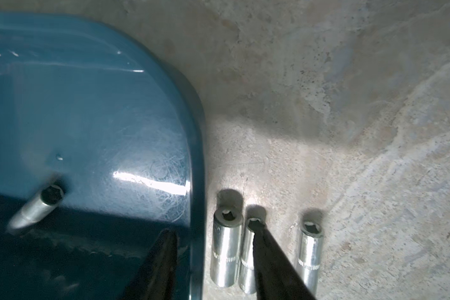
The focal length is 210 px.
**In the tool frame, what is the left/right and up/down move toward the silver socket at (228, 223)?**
0.4in right and 1.1in down

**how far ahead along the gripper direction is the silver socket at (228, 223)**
1.3in

